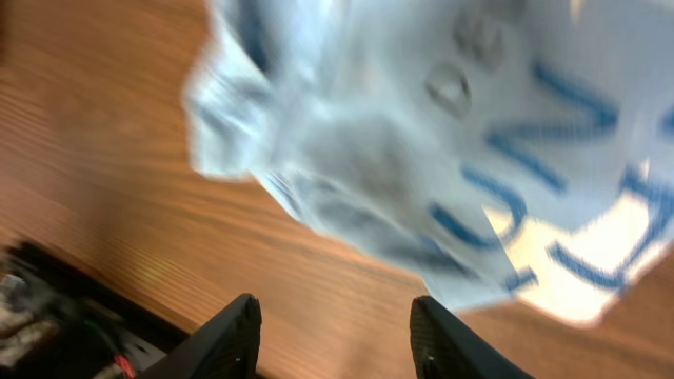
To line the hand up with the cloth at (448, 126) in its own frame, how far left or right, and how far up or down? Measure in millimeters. Right: 59 millimeters and up: 26 millimeters.
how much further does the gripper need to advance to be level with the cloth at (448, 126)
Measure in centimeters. 10.4 centimeters.
